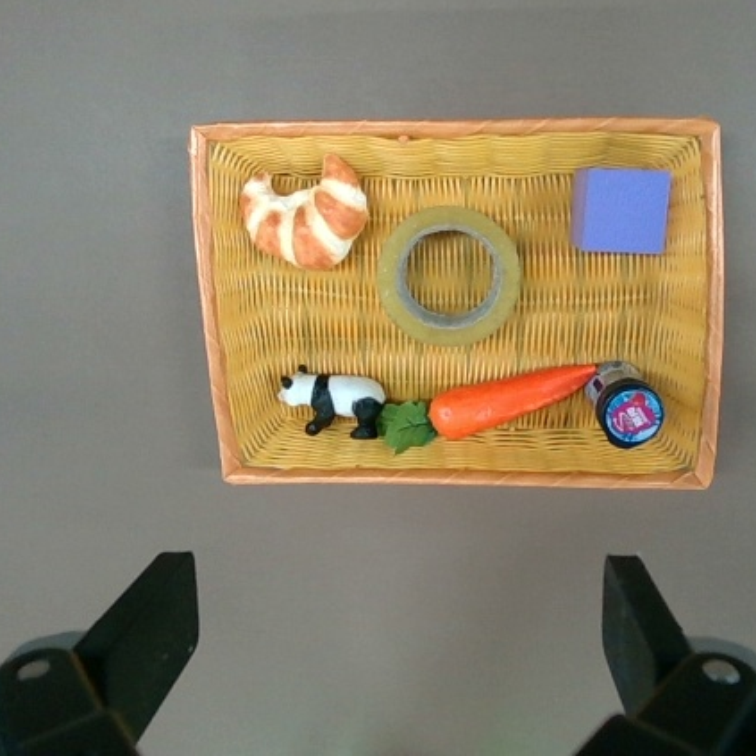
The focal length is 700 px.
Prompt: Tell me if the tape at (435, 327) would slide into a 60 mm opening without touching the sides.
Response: no

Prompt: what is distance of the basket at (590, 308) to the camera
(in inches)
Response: 23.1 in

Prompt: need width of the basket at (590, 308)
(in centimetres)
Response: 27.8 cm

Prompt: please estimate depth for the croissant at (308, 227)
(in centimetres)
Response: 54.0 cm

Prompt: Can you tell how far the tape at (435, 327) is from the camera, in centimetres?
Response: 55.4 cm

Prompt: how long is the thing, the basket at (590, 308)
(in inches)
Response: 15.8 in

